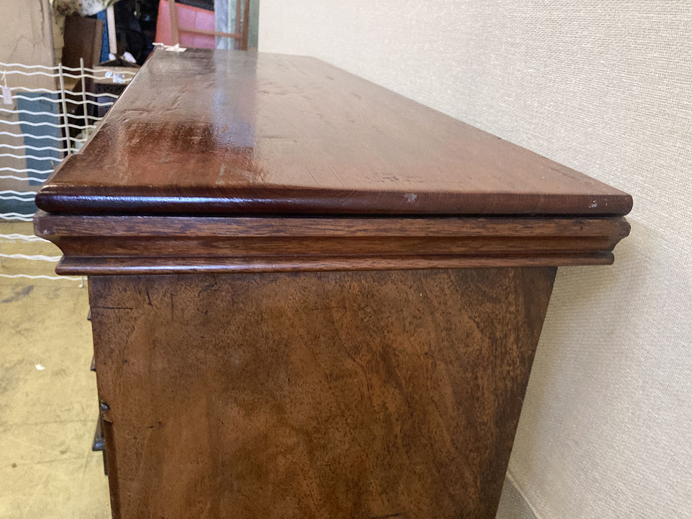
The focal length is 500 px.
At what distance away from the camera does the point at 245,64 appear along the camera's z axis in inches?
42.8

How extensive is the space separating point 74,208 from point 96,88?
349cm

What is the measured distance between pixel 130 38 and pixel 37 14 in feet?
5.79

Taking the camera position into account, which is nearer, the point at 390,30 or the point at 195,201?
the point at 195,201

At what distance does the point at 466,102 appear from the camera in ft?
2.47

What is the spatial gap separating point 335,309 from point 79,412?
3.70 ft

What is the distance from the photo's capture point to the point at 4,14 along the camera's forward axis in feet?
7.26

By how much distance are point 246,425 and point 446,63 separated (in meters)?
0.65

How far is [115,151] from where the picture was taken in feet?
1.18

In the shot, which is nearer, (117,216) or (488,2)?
(117,216)

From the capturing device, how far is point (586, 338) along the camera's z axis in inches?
20.1

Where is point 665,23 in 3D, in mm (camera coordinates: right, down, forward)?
(270, -199, 419)

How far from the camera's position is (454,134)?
1.90 ft

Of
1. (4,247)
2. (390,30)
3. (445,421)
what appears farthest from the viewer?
(4,247)

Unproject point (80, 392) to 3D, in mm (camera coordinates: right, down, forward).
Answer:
(-707, 354, 1321)

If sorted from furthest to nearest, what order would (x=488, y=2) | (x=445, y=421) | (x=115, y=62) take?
1. (x=115, y=62)
2. (x=488, y=2)
3. (x=445, y=421)

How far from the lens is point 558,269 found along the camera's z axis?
54cm

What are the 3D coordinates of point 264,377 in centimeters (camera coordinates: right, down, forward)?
(-7, 10, 42)

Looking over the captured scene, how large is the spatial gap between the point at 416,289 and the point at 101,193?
9.8 inches

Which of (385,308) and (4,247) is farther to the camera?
(4,247)

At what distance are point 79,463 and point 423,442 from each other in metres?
0.96

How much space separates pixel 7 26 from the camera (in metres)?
2.23

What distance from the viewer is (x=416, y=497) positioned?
51cm
